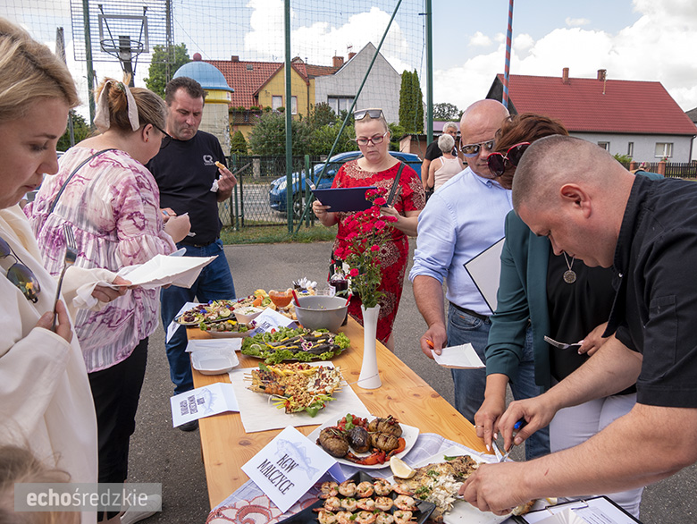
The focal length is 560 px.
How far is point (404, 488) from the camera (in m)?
1.17
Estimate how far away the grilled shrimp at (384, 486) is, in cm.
119.4
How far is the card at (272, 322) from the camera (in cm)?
219.1
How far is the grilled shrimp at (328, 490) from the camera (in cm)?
117.7
